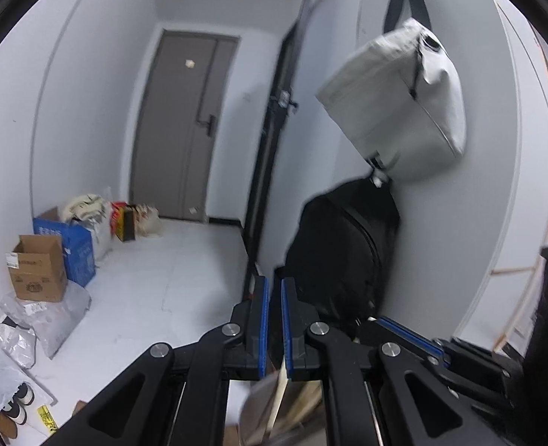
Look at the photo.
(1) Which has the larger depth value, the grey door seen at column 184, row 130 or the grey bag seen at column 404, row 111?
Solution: The more distant is the grey door.
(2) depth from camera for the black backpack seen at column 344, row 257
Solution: Roughly 34.3 cm.
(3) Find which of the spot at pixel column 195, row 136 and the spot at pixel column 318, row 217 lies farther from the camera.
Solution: The spot at pixel column 195, row 136 sits farther back.
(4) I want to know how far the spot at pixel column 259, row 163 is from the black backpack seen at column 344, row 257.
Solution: It's about 180.0 cm.
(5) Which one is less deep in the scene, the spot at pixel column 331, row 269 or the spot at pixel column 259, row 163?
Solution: The spot at pixel column 331, row 269 is closest.
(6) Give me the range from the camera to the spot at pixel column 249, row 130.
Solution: Roughly 214.3 cm.
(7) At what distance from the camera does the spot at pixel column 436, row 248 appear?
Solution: I'd estimate 30.2 cm.
